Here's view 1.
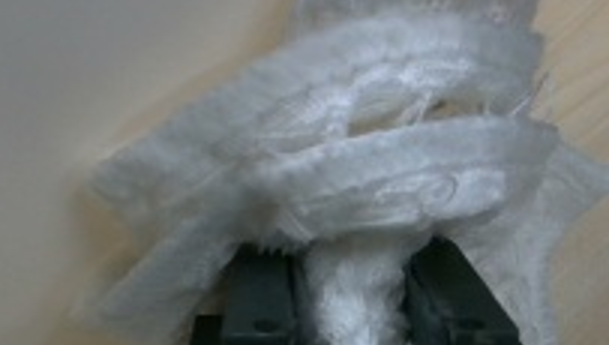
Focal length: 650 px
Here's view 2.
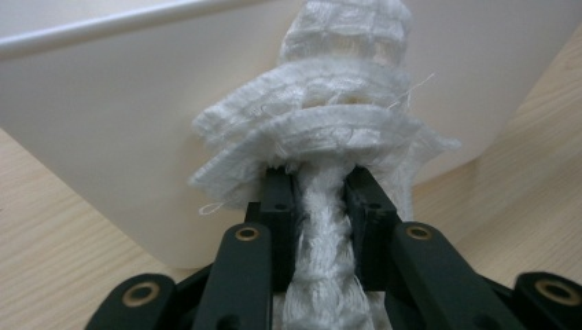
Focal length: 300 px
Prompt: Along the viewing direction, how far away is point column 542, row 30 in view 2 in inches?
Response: Approx. 5.4 inches

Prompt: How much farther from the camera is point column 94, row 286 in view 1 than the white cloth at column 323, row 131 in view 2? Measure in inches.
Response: 3.8 inches

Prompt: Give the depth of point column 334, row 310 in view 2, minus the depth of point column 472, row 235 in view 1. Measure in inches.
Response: -1.3 inches

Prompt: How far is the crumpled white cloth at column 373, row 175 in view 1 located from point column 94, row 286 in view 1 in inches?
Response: Approx. 4.8 inches

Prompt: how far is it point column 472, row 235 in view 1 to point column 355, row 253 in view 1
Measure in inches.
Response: Approx. 0.9 inches

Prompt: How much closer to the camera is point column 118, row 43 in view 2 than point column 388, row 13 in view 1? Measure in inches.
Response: 1.0 inches

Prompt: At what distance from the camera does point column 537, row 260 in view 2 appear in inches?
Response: Approx. 6.7 inches

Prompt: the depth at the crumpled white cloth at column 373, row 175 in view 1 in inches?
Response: Approx. 3.5 inches

